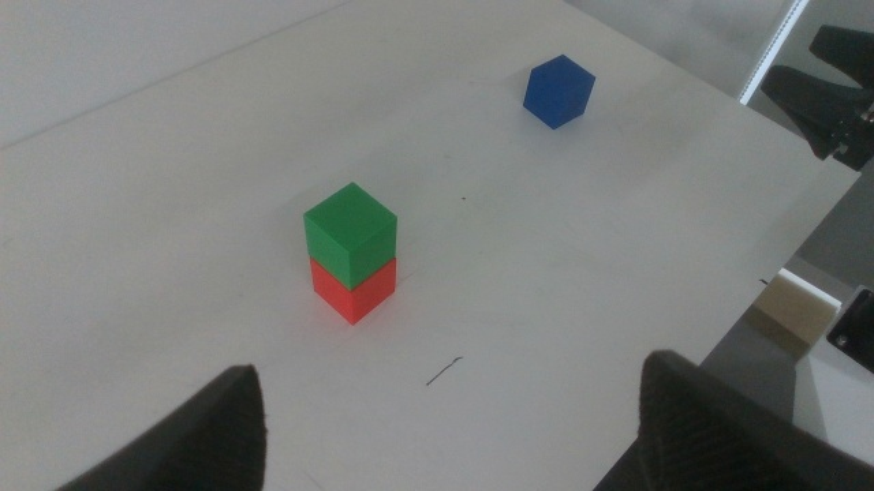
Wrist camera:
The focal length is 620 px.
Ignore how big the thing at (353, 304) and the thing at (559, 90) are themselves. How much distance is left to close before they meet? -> 27.1 cm
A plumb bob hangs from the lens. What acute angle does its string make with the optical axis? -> 38°
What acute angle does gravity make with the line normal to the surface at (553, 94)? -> 83°
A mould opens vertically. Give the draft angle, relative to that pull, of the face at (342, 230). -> 81°
